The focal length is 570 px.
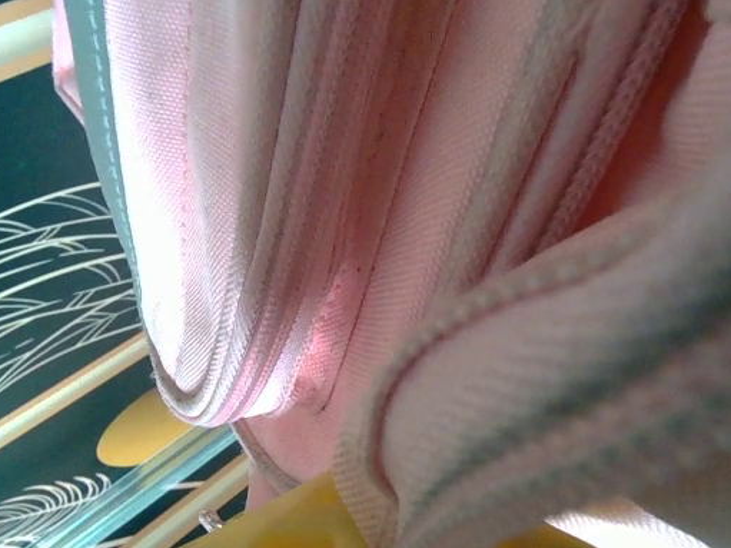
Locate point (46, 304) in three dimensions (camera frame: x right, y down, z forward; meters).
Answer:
(-0.284, 0.027, 0.501)

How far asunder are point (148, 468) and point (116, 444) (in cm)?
9.6

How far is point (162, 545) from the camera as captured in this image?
2.464 feet

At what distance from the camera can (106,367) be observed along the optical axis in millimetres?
607

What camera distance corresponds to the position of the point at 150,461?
0.79 m

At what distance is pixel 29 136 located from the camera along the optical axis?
0.40 m

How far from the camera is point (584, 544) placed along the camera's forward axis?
0.211ft

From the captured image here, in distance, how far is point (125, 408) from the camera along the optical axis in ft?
2.21

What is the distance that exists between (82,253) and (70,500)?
40.5 centimetres

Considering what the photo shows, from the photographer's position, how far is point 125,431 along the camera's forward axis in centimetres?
70.4

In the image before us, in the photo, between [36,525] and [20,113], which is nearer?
[20,113]

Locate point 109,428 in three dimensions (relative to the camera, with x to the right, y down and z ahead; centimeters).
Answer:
(-31.1, 18.8, 67.9)

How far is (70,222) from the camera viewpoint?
46.6 cm

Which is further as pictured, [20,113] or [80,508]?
[80,508]

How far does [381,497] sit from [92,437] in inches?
27.85

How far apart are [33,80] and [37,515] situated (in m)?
0.56

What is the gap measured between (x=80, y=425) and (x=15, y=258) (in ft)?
0.88

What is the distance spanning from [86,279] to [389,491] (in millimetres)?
520

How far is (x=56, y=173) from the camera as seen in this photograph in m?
0.43

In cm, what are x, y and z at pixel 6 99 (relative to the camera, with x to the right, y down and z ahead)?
(-23.7, -11.5, 37.5)
